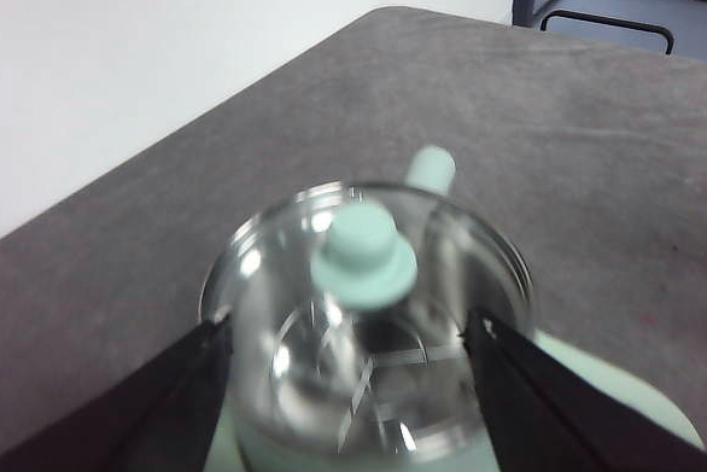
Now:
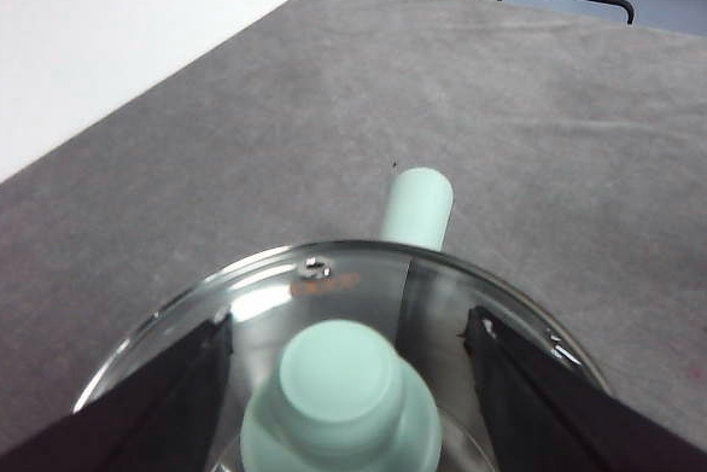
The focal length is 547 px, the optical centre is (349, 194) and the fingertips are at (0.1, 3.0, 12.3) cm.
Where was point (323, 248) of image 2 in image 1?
[361, 184]
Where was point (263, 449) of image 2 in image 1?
[322, 265]
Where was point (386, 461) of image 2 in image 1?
[383, 273]
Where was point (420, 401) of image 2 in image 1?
[406, 252]
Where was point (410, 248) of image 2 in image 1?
[417, 190]
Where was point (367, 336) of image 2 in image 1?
[379, 212]
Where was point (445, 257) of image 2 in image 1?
[441, 197]
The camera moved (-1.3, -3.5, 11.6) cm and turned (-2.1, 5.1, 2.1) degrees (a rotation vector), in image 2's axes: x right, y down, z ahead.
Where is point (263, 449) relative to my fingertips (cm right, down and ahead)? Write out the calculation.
In image 1: (322, 265)
Lens distortion: small
With the camera's turn undone = (322, 265) rotated by (2.1, -5.1, -2.1) degrees = (275, 247)
Disparity in y = 247 - 449 = -202 px
Pixels from centre = 247 - 194 = 53 px
Depth = (focal length · move down - pixels from centre · move ahead) / disparity = (547 · (-3.5) - 53 · 11.6) / (-202) = (-1914.5 - 614.8) / (-202) = -2529.3 / (-202) = 12.5 cm
Right of the camera = (x - centre x) · depth / focal length = (263 - 349) · 12.5 / 547 = -2.0 cm
Down from the camera = (y - centre y) · depth / focal length = (449 - 194) · 12.5 / 547 = 5.8 cm
Offset = (right, down, depth) - fingertips = (-2.0, 5.8, 12.5) - (0.1, 3.0, 12.3) = (-2.1, 2.8, 0.2) cm
Would the fingertips close on that exact spot? no
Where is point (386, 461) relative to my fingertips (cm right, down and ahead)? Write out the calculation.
In image 1: (383, 273)
Lens distortion: small
With the camera's turn undone = (383, 273) rotated by (2.1, -5.1, -2.1) degrees = (337, 252)
Disparity in y = 252 - 461 = -209 px
Pixels from centre = 252 - 194 = 58 px
Depth = (focal length · move down - pixels from centre · move ahead) / disparity = (547 · (-3.5) - 58 · 11.6) / (-209) = (-1914.5 - 672.8) / (-209) = -2587.3 / (-209) = 12.4 cm
Right of the camera = (x - centre x) · depth / focal length = (386 - 349) · 12.4 / 547 = 0.8 cm
Down from the camera = (y - centre y) · depth / focal length = (461 - 194) · 12.4 / 547 = 6.1 cm
Offset = (right, down, depth) - fingertips = (0.8, 6.1, 12.4) - (0.1, 3.0, 12.3) = (0.7, 3.1, 0.1) cm
Would the fingertips close on that exact spot? no
